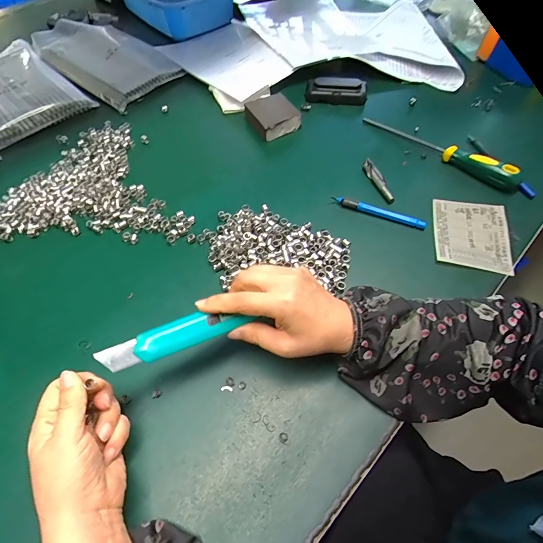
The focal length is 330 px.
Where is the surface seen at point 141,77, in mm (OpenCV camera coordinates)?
(-243, -363, 622)

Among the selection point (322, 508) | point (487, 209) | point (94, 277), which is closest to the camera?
point (322, 508)

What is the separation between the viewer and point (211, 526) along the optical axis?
26.8cm

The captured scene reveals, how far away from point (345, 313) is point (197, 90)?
0.544m

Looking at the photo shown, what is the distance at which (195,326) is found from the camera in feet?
0.936

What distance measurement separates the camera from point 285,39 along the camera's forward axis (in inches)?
40.01

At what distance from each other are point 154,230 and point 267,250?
0.154m

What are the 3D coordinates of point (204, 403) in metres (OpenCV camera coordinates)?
(-0.065, 0.128, 0.322)

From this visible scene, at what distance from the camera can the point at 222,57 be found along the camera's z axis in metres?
0.705

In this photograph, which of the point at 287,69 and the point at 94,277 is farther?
the point at 287,69

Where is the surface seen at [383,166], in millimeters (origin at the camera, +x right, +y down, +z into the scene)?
(192, -180, 568)

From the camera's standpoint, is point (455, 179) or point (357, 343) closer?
point (357, 343)

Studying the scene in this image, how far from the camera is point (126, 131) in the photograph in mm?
553

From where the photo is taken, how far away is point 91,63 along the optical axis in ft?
2.149

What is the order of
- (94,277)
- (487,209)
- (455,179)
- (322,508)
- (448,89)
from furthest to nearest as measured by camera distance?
(448,89) > (455,179) > (487,209) > (94,277) > (322,508)

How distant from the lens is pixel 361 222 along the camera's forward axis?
0.454 metres

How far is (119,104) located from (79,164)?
6.33 inches

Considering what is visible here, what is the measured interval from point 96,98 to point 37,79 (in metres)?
0.121

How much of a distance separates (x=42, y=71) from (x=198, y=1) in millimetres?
346

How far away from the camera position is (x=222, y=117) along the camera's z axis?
1.942 feet

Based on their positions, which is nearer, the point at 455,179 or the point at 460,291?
the point at 460,291

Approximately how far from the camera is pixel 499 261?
0.407 meters

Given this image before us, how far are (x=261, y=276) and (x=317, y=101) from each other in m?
0.468
